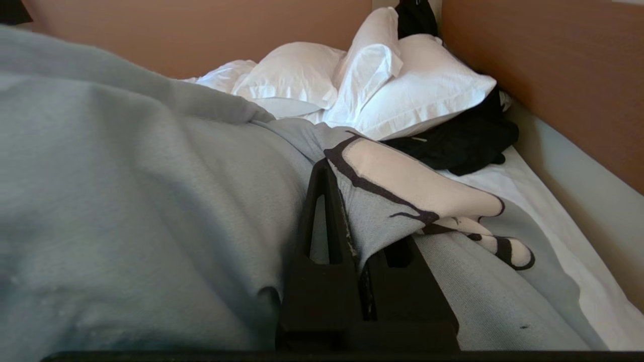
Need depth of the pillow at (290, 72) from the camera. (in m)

1.272

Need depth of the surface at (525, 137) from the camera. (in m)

1.093

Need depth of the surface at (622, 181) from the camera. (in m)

0.651

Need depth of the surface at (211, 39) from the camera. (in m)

2.471

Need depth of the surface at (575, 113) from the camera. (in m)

0.759

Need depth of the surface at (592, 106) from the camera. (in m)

0.701

